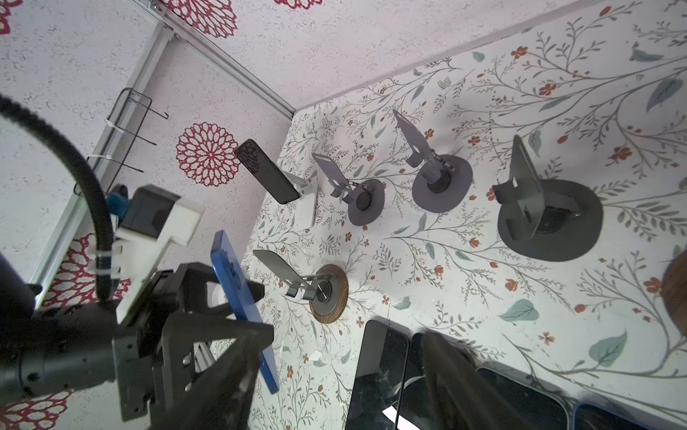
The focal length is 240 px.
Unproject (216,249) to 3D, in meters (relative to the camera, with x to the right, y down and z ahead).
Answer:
(-0.109, 0.032, 0.211)

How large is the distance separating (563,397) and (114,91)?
2.906ft

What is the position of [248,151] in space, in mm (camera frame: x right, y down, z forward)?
(-181, -108, 471)

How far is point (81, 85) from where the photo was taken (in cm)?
51.5

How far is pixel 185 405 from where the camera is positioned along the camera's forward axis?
62 millimetres

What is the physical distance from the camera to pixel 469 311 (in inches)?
10.82

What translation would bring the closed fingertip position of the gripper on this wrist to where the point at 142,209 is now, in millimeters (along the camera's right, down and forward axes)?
(-136, -51, 68)

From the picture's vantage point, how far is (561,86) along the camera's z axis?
0.927 ft

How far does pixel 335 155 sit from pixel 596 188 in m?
0.425

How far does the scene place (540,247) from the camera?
0.815 feet

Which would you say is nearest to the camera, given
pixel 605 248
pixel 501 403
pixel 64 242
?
pixel 501 403

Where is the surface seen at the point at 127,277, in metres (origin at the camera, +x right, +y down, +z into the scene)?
(-0.155, 0.046, 0.175)

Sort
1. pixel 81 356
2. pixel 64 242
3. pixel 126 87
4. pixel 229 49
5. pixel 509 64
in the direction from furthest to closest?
pixel 229 49 > pixel 126 87 > pixel 64 242 > pixel 509 64 > pixel 81 356

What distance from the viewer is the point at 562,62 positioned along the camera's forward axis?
289mm

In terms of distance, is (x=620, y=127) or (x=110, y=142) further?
(x=110, y=142)

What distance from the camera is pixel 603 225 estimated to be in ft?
0.730

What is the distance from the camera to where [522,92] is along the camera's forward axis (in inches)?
12.20

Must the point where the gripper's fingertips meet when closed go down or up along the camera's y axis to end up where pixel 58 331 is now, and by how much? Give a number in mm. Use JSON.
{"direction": "down", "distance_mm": 25}

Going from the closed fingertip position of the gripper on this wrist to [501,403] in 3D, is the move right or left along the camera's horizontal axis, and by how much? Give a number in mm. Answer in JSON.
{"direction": "right", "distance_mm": 42}

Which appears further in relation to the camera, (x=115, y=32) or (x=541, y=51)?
(x=115, y=32)

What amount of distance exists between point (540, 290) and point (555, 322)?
2.8 cm

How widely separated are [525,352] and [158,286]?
0.333 metres

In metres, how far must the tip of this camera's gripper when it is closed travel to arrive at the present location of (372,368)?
0.277

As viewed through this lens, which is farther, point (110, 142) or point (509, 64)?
point (110, 142)

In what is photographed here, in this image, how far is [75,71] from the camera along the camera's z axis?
19.97 inches

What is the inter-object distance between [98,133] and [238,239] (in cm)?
40.5

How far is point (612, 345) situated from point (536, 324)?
4.9cm
